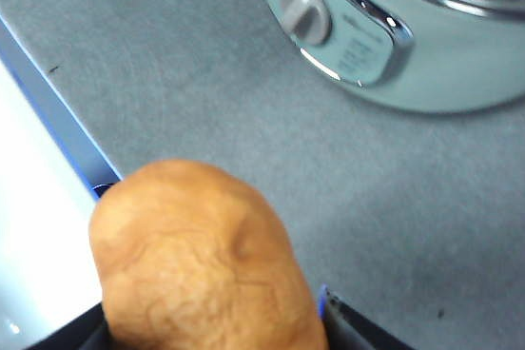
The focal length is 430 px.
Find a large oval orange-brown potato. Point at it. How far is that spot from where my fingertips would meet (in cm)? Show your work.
Where the fingertips would meet: at (230, 301), depth ≈ 13.4 cm
Large oval orange-brown potato: at (218, 334), depth ≈ 8.8 cm
Ahead = object depth - fingertip depth = 8.8 - 13.4 = -4.6 cm
Right of the fingertips ≈ -0.2 cm
Down from the fingertips ≈ -0.2 cm
Total distance = √(ahead² + right² + down²) = √((-4.6)² + (-0.2)² + (-0.2)²) = 4.6 cm
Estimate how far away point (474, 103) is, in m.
0.28
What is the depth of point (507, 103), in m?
0.33
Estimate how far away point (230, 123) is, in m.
0.33
